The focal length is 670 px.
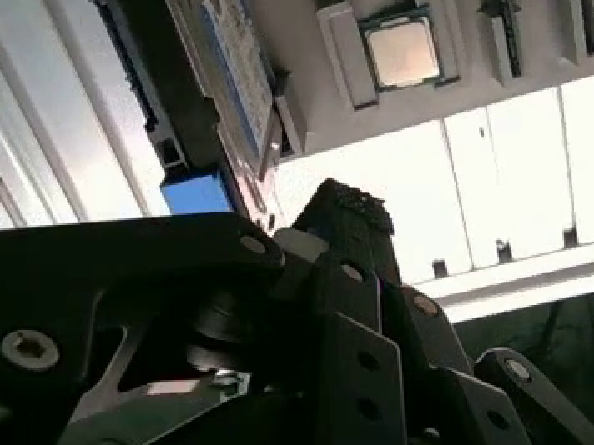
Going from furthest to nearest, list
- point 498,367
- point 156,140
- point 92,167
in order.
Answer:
point 92,167, point 156,140, point 498,367

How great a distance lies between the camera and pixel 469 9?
332 mm

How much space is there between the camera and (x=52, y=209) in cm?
40.3

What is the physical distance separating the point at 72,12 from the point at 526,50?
23.4 centimetres

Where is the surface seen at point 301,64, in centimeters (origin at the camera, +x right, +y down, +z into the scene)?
(0.2, -8.1, 34.7)

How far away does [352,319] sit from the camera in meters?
0.106

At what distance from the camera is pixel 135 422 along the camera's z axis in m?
0.089

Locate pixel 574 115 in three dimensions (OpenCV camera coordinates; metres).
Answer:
(0.152, -0.058, 0.364)

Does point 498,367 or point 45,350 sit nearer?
point 45,350

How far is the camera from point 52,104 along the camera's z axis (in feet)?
1.223

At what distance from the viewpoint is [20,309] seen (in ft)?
0.250

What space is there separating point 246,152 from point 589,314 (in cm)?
135.2

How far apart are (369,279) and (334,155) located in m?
0.260

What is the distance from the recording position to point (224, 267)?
0.337 feet

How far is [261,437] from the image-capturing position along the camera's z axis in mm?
80

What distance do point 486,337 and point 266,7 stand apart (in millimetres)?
1236

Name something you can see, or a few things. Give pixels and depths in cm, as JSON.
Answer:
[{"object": "small square chip", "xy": [402, 50], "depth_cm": 33.4}]

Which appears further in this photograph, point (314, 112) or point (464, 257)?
point (464, 257)
